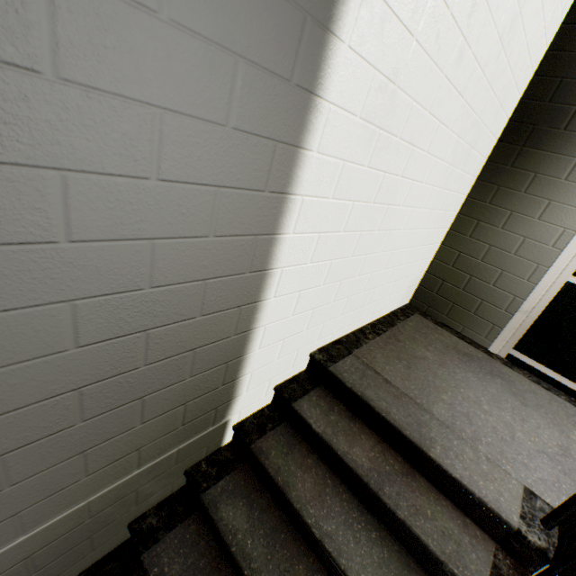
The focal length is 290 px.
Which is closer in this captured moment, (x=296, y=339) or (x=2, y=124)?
(x=2, y=124)

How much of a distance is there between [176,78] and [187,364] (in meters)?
0.99

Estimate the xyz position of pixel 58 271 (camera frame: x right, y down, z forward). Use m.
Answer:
(-0.56, -0.04, 0.71)

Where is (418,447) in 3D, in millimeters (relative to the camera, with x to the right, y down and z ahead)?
(732, 899, 1620)

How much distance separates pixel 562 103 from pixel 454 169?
105 centimetres

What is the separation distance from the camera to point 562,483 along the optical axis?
1.66 m

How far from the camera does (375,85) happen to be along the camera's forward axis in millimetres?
1150

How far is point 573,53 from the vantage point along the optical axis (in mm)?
2201

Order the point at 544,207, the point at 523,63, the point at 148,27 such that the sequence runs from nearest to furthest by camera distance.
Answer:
the point at 148,27 < the point at 523,63 < the point at 544,207

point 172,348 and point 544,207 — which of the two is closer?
point 172,348

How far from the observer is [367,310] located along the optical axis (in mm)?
2492

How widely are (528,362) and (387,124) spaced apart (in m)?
2.84

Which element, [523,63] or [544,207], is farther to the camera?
[544,207]

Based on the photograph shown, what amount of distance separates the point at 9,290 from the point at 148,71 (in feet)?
1.91

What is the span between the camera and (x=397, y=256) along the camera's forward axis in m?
2.32

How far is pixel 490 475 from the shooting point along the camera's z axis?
1571 mm

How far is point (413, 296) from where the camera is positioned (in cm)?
332

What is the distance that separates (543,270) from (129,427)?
10.7 feet

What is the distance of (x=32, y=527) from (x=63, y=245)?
1.15m

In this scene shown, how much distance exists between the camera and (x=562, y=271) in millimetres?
2551

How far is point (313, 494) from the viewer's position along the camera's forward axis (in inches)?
62.0

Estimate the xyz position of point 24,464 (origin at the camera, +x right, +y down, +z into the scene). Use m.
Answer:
(-0.84, 0.56, 0.92)

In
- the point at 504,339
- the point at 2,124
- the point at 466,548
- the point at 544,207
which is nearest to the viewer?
the point at 2,124
